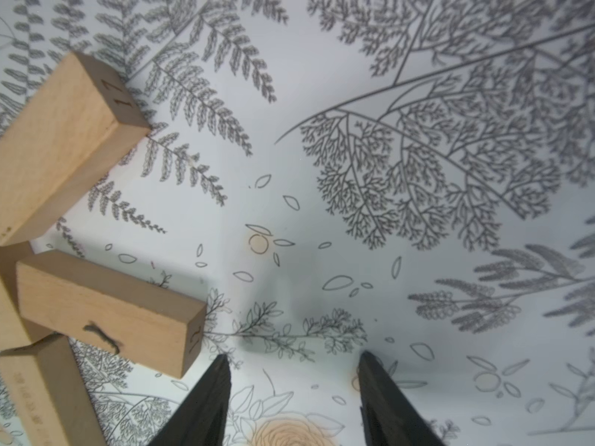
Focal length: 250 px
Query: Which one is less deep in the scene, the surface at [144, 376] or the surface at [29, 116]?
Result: the surface at [29, 116]
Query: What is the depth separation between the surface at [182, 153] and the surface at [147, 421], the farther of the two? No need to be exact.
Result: approximately 3cm
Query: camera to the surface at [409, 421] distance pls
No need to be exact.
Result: approximately 6cm
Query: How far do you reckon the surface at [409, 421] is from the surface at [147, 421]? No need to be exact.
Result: approximately 13cm
